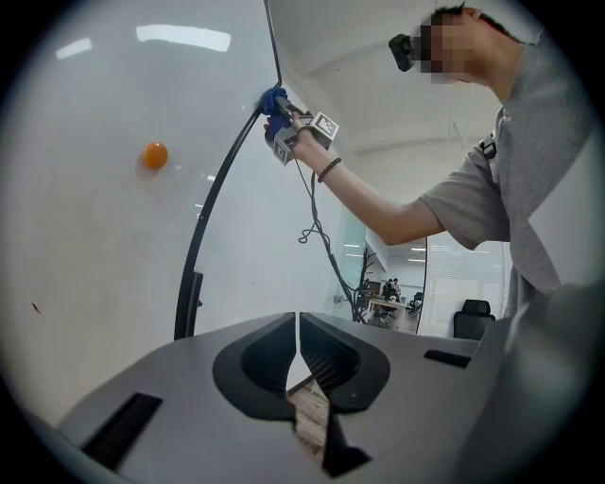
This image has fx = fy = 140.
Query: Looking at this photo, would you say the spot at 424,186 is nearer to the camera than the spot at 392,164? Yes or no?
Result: yes
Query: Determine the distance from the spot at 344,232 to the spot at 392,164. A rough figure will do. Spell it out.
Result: one hundred fifty-five centimetres
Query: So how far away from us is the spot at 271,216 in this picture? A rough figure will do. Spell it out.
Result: seventy-nine centimetres
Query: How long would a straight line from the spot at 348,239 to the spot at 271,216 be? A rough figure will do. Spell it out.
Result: one hundred thirteen centimetres
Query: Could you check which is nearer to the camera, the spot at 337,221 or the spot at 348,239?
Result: the spot at 337,221
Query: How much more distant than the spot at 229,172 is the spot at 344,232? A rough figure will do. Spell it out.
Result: ninety-nine centimetres
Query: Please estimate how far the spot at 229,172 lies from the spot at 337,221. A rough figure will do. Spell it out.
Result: one hundred ten centimetres
